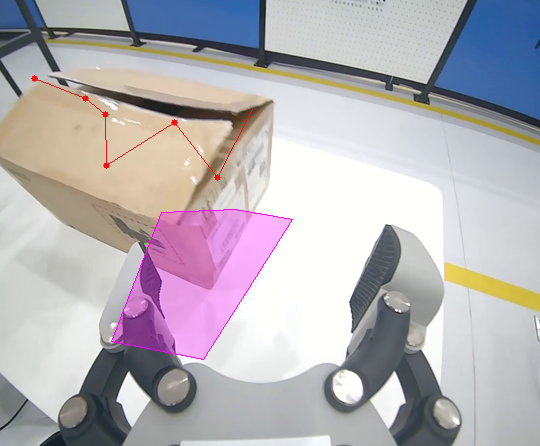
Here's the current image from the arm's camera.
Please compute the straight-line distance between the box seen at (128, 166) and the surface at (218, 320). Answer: Around 8.7 in
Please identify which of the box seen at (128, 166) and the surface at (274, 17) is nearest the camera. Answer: The box seen at (128, 166)
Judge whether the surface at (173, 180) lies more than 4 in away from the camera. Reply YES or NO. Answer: YES
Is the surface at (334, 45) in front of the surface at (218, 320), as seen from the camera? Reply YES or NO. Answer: NO
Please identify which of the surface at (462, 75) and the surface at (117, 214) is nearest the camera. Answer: The surface at (117, 214)
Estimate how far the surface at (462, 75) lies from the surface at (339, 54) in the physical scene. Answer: Around 40.8 in
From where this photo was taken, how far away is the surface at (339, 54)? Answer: Around 78.3 in
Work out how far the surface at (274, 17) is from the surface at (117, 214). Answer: Around 97.3 in
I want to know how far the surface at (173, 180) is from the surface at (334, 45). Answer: Around 93.6 in
